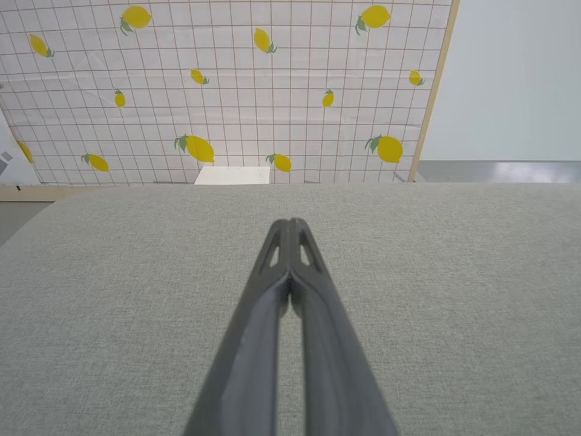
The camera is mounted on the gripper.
- Which sits closer to the camera, the spot at pixel 249,83 or the spot at pixel 486,276, in this frame?
- The spot at pixel 486,276.
- Depth reading at the spot at pixel 296,30?
- 710 millimetres.
- Where along the depth axis is the spot at pixel 497,202, counting from the camera?
- 393 millimetres.
- Between the spot at pixel 296,30 and the spot at pixel 169,130, how far is it?
- 453 millimetres.
- Kindly provide the distance between the spot at pixel 249,83 and the spot at pixel 486,276.
- 718 millimetres.
- Of the spot at pixel 34,204 and the spot at pixel 169,130, which sits deeper in the scene?
- The spot at pixel 34,204.
- How far does the spot at pixel 282,168 sit from the spot at pixel 34,204?
- 911 millimetres.
